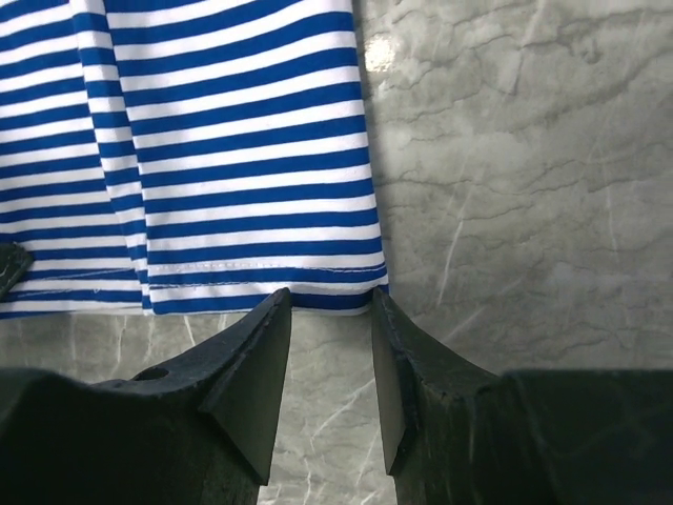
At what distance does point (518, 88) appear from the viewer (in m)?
0.118

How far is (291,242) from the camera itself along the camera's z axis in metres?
0.149

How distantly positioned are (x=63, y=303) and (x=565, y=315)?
0.210 m

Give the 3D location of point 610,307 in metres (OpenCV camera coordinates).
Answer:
(0.084, 0.018, 0.129)

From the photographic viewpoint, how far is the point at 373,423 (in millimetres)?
170

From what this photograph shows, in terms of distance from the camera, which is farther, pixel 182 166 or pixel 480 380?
pixel 182 166

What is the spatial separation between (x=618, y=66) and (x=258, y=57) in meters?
0.105

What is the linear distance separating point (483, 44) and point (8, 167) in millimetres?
196

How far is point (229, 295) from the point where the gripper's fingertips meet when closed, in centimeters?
4.3

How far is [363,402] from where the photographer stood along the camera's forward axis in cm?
16.9

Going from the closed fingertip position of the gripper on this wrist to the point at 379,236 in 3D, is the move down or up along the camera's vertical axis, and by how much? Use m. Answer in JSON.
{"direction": "up", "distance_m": 0.023}

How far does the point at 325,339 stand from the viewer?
0.164m

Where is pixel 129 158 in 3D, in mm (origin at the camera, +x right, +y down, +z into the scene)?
(-83, -35, 158)

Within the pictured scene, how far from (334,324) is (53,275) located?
5.26 inches

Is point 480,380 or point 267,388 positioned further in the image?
point 267,388

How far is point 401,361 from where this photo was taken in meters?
0.084

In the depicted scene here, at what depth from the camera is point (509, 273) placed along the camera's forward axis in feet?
0.443

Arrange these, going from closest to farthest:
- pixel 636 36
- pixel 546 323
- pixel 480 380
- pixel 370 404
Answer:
1. pixel 480 380
2. pixel 636 36
3. pixel 546 323
4. pixel 370 404

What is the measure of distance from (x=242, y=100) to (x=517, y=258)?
10.5 centimetres

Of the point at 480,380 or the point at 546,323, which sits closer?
the point at 480,380

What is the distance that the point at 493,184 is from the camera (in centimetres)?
12.8

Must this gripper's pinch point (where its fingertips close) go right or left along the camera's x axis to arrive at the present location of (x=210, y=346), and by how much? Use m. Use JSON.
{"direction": "left", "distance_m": 0.025}

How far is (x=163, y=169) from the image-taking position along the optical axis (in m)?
0.156

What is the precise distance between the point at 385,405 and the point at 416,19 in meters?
0.109

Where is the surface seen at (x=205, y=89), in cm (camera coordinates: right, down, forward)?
(-4.8, -5.6, 14.2)

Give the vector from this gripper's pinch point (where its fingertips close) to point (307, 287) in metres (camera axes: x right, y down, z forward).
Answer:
(-0.008, -0.005, 0.003)

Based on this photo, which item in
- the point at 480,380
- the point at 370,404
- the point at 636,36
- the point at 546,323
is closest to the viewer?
the point at 480,380
